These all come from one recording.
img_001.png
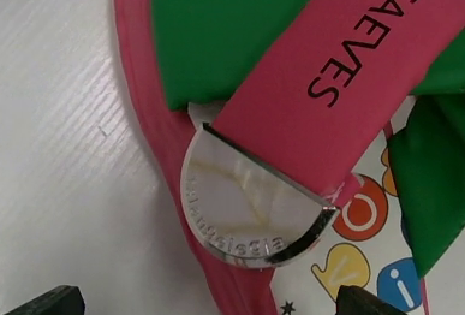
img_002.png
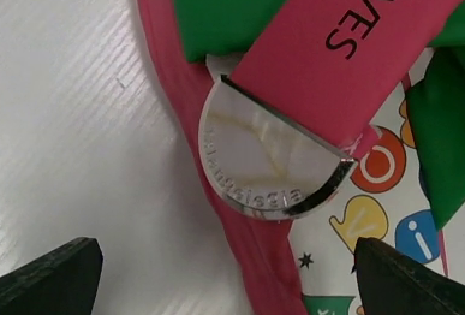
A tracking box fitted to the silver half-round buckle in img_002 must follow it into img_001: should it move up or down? down
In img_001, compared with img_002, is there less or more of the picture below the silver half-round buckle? less
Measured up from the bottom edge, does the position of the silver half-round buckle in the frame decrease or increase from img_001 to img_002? increase
